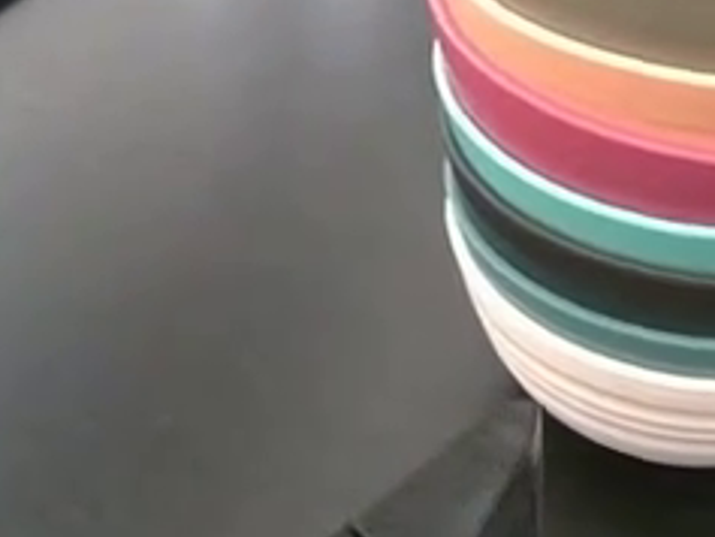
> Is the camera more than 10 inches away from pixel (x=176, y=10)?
Yep.
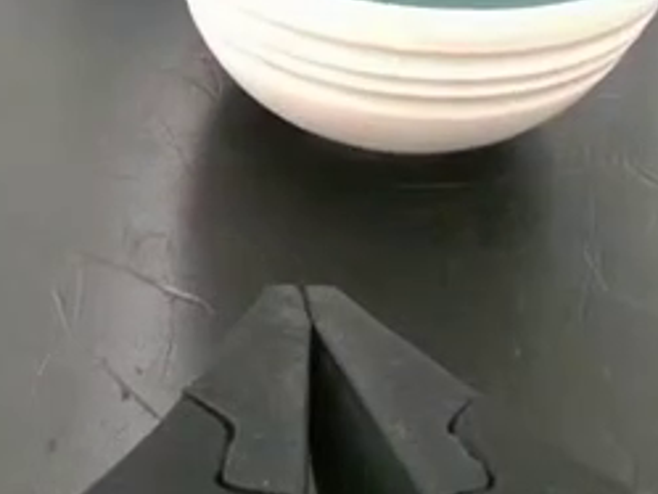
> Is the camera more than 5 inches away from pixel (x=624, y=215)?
Yep.
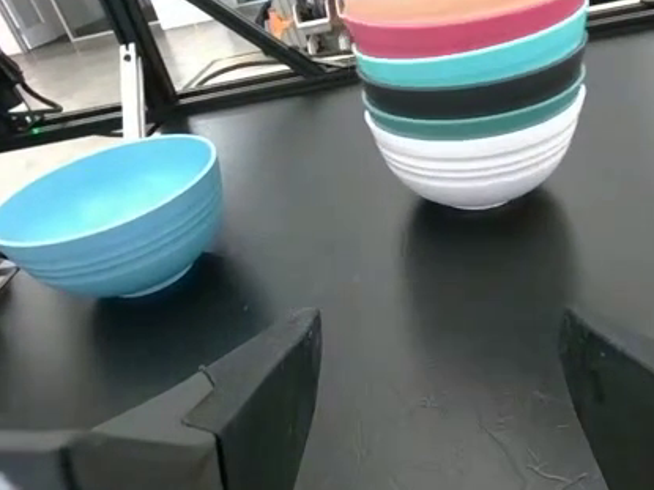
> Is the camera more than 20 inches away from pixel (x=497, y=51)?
Nope.
